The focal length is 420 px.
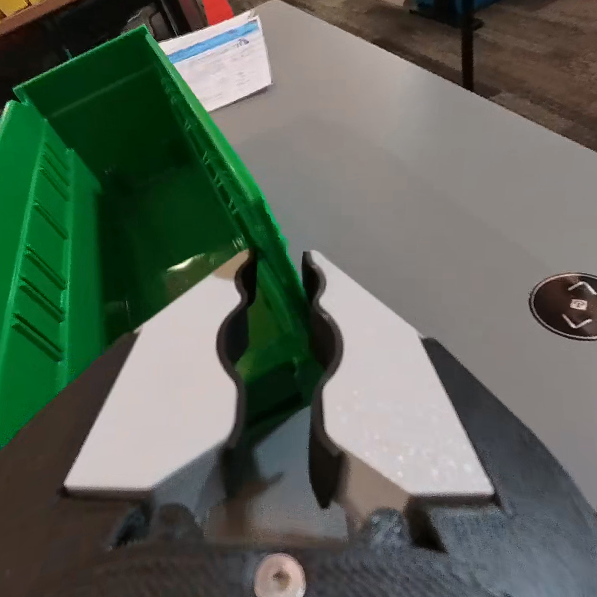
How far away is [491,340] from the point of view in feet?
0.582

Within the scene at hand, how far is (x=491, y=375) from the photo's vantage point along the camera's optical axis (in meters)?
0.168

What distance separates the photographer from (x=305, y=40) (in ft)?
1.569

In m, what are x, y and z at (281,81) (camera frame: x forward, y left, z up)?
(0.419, 0.019, 0.220)

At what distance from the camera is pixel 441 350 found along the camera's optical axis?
9.2cm

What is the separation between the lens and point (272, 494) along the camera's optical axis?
0.530 feet

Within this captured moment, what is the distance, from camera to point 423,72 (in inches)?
13.56

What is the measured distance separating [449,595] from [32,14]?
6.196 ft

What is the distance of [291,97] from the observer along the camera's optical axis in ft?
1.266

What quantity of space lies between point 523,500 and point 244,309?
0.066 meters

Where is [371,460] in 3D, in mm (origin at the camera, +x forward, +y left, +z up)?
(69, -11, -26)

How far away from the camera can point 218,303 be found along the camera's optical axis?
10.3 cm

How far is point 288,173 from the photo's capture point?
30.4 centimetres

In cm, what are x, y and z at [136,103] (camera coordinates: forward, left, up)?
(30.8, 12.3, 14.8)
